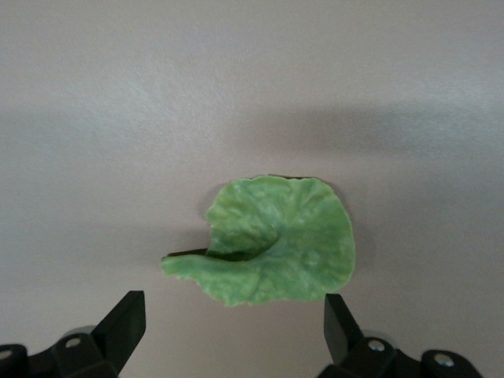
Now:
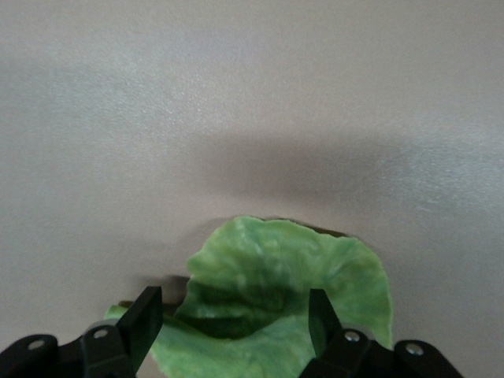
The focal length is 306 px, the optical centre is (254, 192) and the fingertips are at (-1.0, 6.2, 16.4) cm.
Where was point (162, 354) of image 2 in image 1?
[202, 281]
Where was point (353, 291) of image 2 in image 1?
[320, 215]
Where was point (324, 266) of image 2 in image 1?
[297, 201]
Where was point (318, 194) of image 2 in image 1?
[288, 152]
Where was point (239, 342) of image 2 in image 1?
[250, 261]
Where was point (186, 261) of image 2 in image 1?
[205, 216]
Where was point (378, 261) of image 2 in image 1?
[331, 190]
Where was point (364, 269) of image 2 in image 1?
[323, 198]
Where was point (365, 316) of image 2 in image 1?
[333, 231]
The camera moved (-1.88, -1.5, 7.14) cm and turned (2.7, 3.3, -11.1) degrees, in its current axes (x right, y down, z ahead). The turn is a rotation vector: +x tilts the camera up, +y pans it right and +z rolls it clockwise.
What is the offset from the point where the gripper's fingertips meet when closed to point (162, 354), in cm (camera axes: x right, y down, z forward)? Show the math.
Match in image 1: (202, 281)
Lens distortion: small
With the camera's turn undone = (202, 281) rotated by (-2.7, -3.3, 11.1) degrees = (165, 284)
Disparity in y = 284 − 354 = -70 px
Pixels from centre = 284 − 192 = 92 px
Depth = (focal length × move down − pixels from centre × move ahead) / disparity = (306 × (-1.5) − 92 × 7.14) / (-70) = (-459 − 656.88) / (-70) = -1115.88 / (-70) = 15.9 cm
Right of the camera ≈ -4.9 cm
Down from the camera ≈ 8.5 cm
From the fingertips = (right, down, depth) − fingertips = (-4.9, 8.5, 15.9) − (-1.0, 6.2, 16.4) = (-3.9, 2.3, -0.5) cm
Between the fingers? no
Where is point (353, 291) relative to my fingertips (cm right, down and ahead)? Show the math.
Match in image 1: (320, 215)
Lens distortion: small
With the camera's turn undone = (320, 215) rotated by (-2.7, -3.3, 11.1) degrees = (295, 240)
Disparity in x = 295 − 353 = -58 px
Pixels from centre = 295 − 254 = 41 px
Depth = (focal length × move right − pixels from centre × move ahead) / disparity = (306 × (-1.88) − 41 × 7.14) / (-58) = (-575.28 − 292.74) / (-58) = -868.02 / (-58) = 15.0 cm
Right of the camera = (x − centre x) × depth / focal length = (353 − 254) × 15.0 / 306 = 4.9 cm
Down from the camera = (y − centre y) × depth / focal length = (291 − 192) × 15.0 / 306 = 4.9 cm
From the fingertips = (right, down, depth) − fingertips = (4.9, 4.9, 15.0) − (-1.0, 6.2, 16.4) = (5.9, -1.3, -1.4) cm
Between the fingers? no
